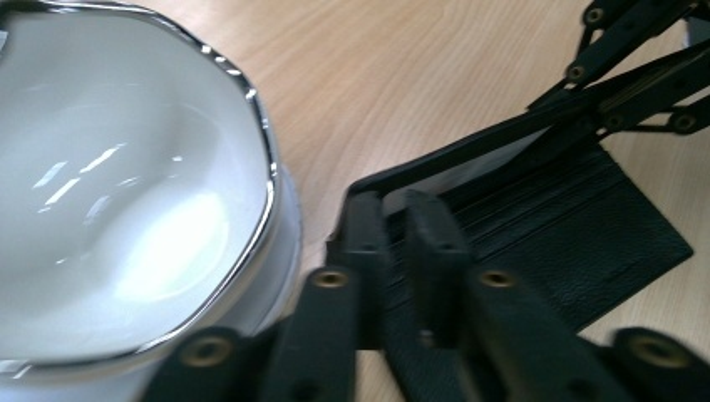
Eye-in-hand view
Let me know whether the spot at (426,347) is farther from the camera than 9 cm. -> Yep.
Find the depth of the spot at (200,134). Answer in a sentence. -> I'd estimate 18.8 cm.
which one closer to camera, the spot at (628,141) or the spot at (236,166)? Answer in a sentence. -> The closer one is the spot at (236,166).
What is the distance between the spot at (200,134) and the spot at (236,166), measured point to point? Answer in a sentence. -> The distance is about 2.8 cm.
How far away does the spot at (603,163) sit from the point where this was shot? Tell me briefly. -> About 22.7 cm from the camera.
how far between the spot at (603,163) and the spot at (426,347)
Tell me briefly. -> Looks like 16.3 cm.
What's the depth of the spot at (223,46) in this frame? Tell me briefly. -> Around 27.0 cm.
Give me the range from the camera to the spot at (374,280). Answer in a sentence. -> It's 7.7 cm away.
